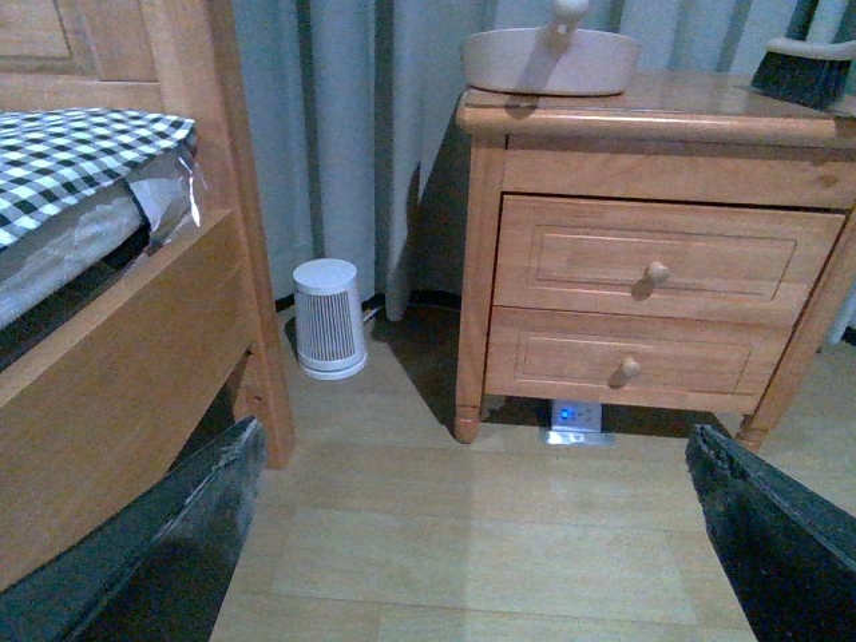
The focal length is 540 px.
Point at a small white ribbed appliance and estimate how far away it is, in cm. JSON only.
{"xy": [328, 318], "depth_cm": 91.9}
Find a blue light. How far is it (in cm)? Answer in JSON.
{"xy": [565, 413], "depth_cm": 87.8}
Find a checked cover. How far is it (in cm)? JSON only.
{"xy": [74, 147], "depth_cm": 40.7}
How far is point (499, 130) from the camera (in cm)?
57.0
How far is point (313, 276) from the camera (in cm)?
92.8
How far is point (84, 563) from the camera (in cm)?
6.4
